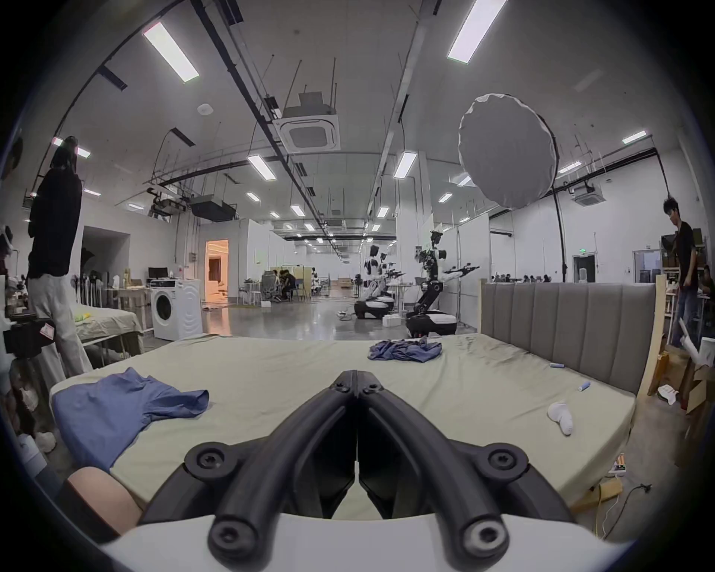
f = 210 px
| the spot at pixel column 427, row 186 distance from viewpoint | 6436mm |
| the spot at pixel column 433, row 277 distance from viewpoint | 2896mm |
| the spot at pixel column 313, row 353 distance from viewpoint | 1012mm |
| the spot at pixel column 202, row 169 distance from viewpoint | 4092mm |
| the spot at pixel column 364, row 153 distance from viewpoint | 6442mm |
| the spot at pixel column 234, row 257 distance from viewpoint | 6942mm |
